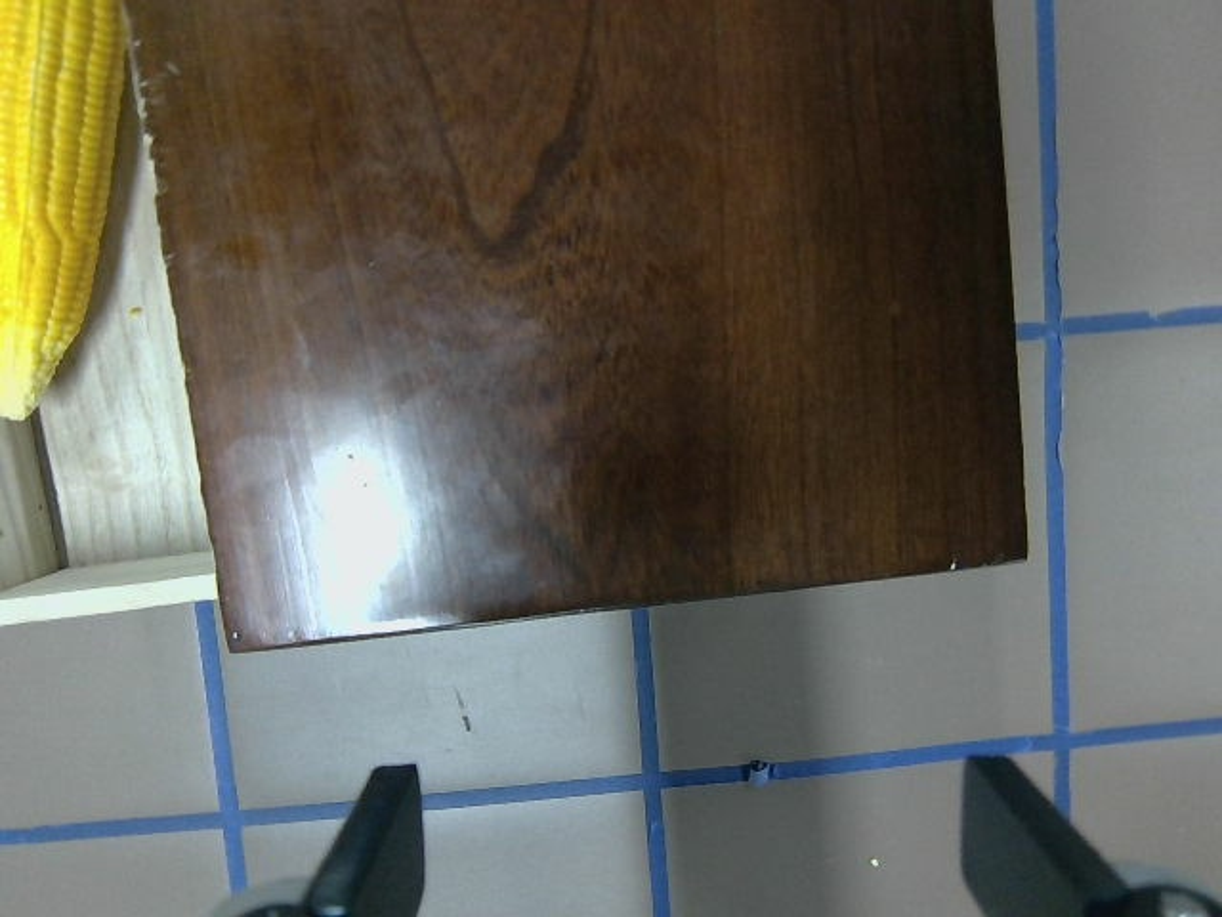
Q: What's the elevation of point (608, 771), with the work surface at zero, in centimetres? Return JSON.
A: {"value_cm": 0.0}
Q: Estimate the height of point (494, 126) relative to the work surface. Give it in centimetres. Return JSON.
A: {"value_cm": 21.3}
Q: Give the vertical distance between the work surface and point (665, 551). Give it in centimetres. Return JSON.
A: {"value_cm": 21.5}
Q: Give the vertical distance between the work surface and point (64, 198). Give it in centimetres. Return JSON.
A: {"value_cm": 4.1}
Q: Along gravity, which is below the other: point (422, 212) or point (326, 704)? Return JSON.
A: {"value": "point (326, 704)"}
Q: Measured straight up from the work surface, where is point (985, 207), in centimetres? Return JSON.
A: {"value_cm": 21.7}
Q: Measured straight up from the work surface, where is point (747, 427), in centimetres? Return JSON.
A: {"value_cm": 21.5}
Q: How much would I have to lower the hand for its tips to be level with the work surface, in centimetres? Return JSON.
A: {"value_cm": 33.6}
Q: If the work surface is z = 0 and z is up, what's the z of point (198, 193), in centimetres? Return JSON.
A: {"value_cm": 21.2}
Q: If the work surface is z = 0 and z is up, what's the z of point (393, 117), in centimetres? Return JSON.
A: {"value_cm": 21.3}
